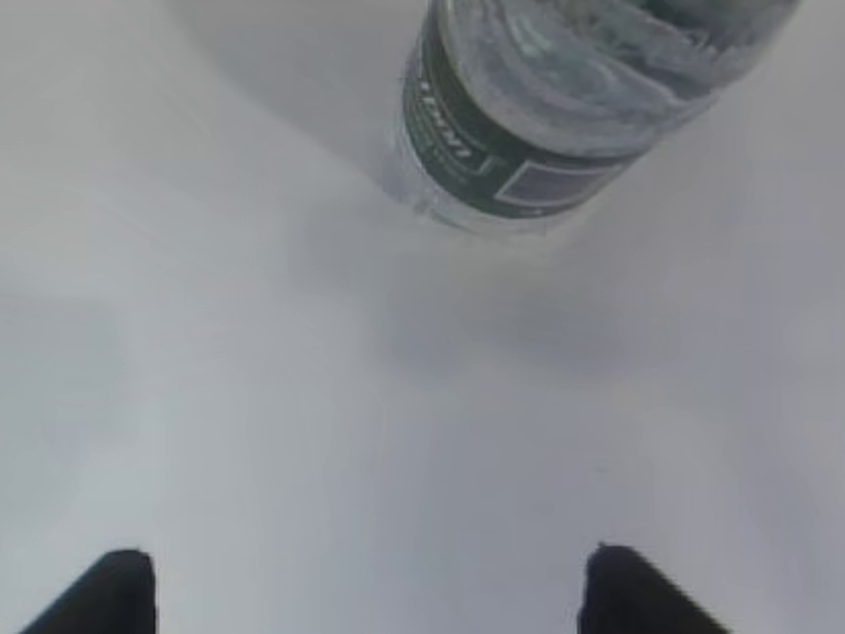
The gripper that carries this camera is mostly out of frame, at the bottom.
Q: How far does the bottle at (588, 25) sit to either side of the jaws in centimeters?
A: right by 3.4
Q: how much further forward from fingertips to the bottle at (588, 25)
Report lengths in centimeters.
A: 6.2
Q: Looking through the gripper camera, what's the vertical distance between the gripper's aim line and the bottle at (588, 25) in centimeters?
A: up by 6.5
